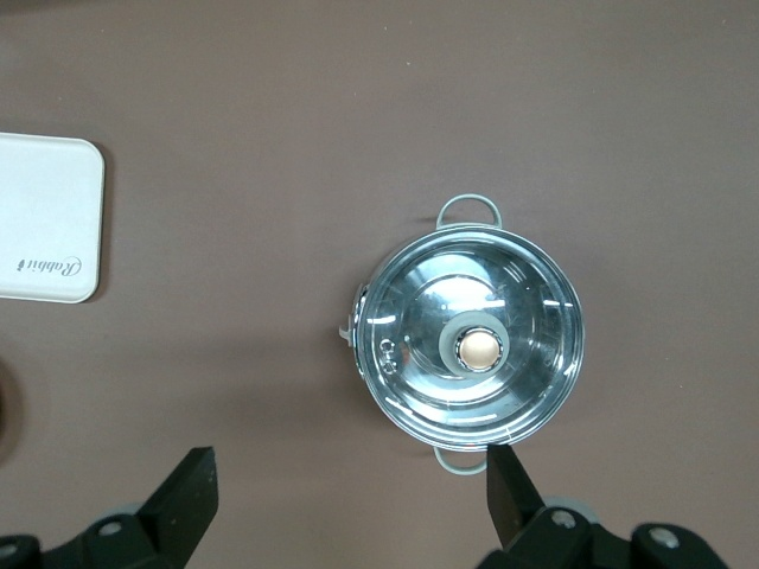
**Question:** my fingertips and the pot @ (474, 345), less than 60 cm apart?
**Answer:** yes

